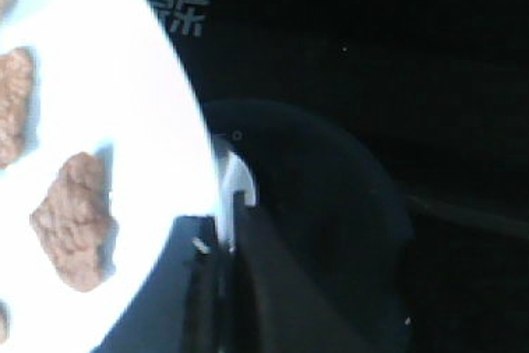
If you measured the meat at pixel column 70, row 222 with a tape, what would you get along its longest side? Tell me briefly. -> I'd put the meat at pixel column 70, row 222 at 2.5 cm.
So how far away from us is the meat at pixel column 70, row 222 in this picture? Tell me briefly. -> I'd say 13.6 cm.
